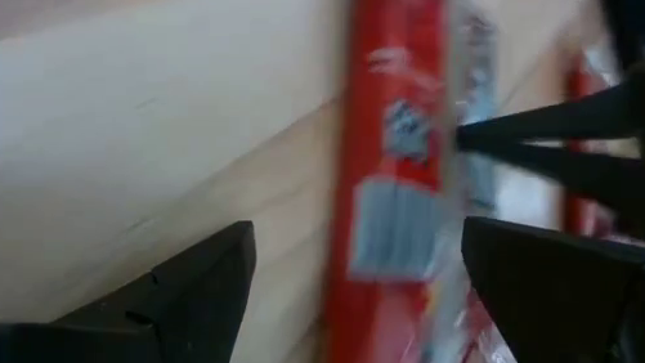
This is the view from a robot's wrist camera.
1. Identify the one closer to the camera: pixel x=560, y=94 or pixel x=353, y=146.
pixel x=353, y=146
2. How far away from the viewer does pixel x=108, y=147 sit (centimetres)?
about 10 cm
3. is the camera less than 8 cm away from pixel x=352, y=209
no
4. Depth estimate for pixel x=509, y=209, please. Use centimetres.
about 23 cm
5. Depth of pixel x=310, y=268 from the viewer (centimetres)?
about 13 cm
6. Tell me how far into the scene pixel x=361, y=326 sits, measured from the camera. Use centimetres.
about 13 cm
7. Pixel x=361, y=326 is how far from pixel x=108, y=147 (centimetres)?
about 9 cm
